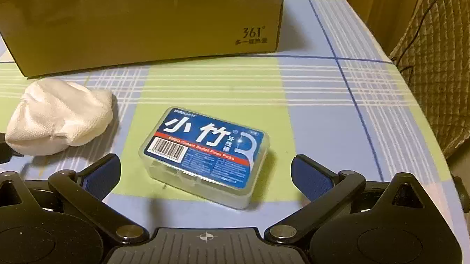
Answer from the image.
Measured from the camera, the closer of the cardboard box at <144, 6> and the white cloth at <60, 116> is the white cloth.
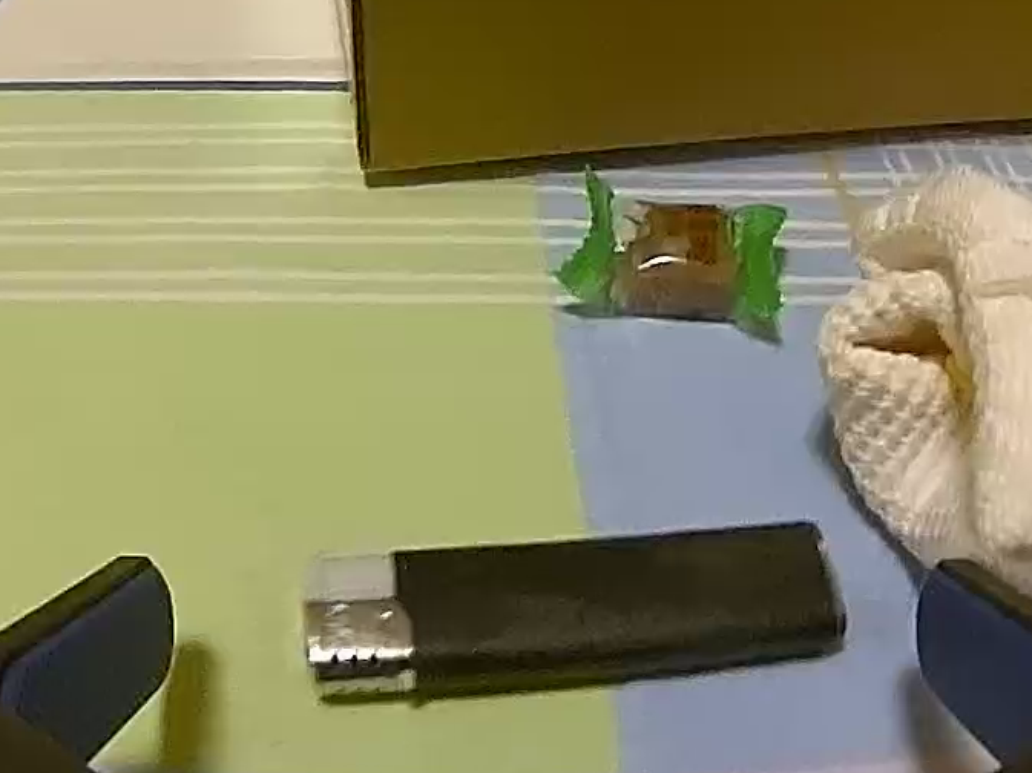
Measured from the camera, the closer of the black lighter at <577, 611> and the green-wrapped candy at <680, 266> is the black lighter.
